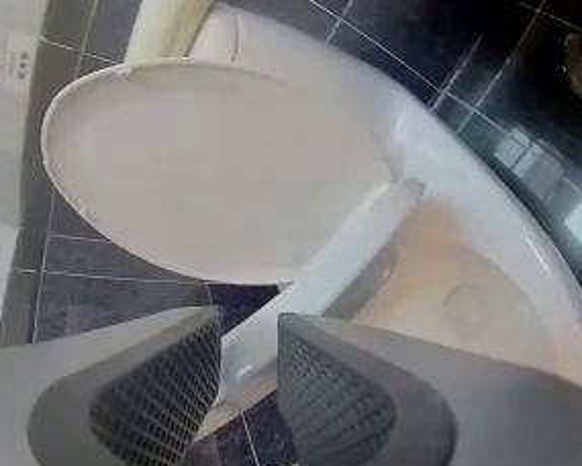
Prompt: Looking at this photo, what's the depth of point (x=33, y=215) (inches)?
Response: 22.0 in

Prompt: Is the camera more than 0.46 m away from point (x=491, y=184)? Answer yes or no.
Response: No

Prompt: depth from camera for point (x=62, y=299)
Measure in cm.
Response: 55.3 cm

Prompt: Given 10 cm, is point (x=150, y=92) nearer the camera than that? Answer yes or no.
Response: No

